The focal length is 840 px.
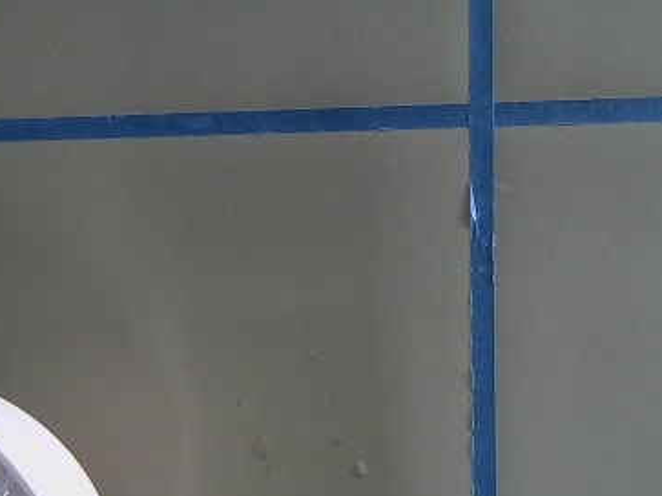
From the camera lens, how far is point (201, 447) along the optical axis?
375 mm

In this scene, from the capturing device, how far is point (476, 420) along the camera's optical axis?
354mm

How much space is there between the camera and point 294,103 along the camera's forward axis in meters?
0.366

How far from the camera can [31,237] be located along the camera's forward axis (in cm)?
38.8

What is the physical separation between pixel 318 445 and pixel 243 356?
0.166ft

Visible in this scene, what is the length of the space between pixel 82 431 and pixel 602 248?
9.50 inches

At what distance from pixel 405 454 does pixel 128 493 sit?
12.5 cm

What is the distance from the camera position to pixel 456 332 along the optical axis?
0.355m

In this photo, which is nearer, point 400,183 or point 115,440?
point 400,183

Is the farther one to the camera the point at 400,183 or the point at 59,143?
the point at 59,143

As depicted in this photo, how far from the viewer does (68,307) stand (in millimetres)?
385

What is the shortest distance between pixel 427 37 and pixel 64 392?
224mm

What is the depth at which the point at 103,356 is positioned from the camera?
0.382 meters

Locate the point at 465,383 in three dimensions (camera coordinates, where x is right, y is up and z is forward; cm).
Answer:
(5.7, -5.8, 35.5)

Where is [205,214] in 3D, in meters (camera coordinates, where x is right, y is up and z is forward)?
(-0.055, 0.015, 0.374)

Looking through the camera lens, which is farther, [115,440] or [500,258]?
[115,440]

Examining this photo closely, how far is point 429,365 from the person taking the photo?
14.06 inches

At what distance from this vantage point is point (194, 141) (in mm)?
374

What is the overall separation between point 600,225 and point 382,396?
0.117m

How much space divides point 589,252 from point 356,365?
0.360ft

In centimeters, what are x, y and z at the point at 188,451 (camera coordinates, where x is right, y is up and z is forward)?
(-6.3, -9.0, 37.6)
